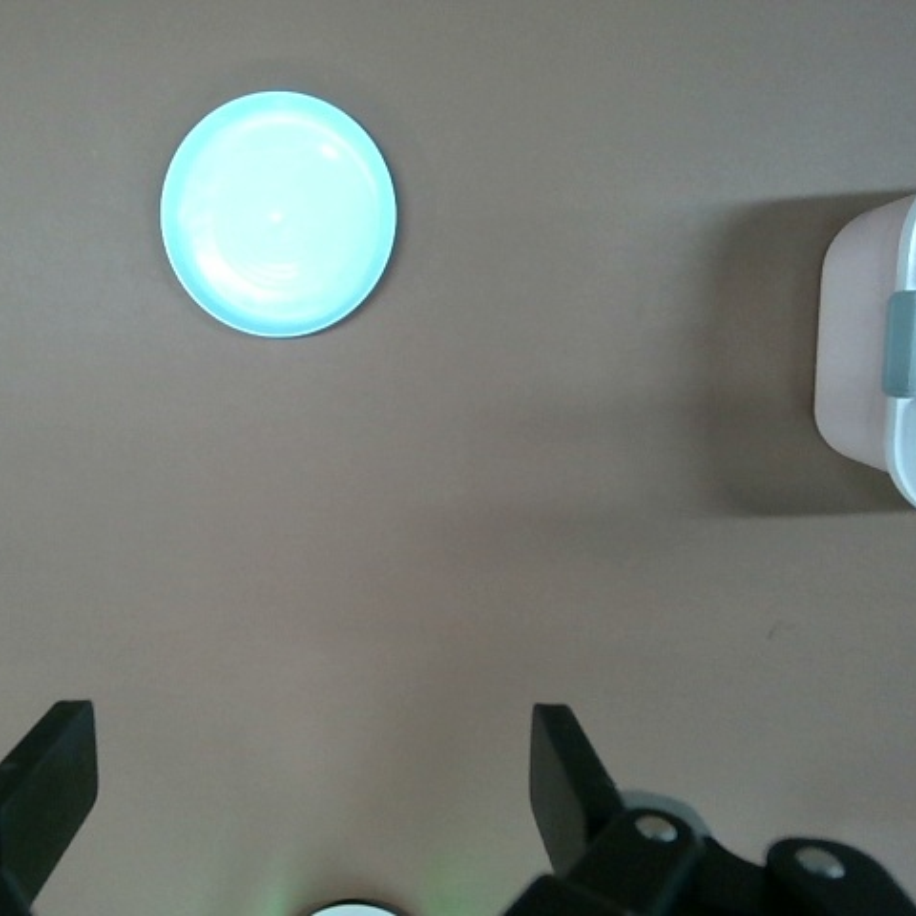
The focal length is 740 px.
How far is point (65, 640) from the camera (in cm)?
66.7
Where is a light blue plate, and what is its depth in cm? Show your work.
Pixel: (279, 214)
Edges: (278, 92), (278, 336)
Size in the image = 336 − 92 = 244 px
Physical size ≈ 18.6 cm
Distance from the camera = focal length × physical size ÷ size in the image = 740 × 18.6 ÷ 244 = 56.4 cm
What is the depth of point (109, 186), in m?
0.596
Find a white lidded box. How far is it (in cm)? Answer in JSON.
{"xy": [911, 380], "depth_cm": 45.0}
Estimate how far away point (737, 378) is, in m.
0.606
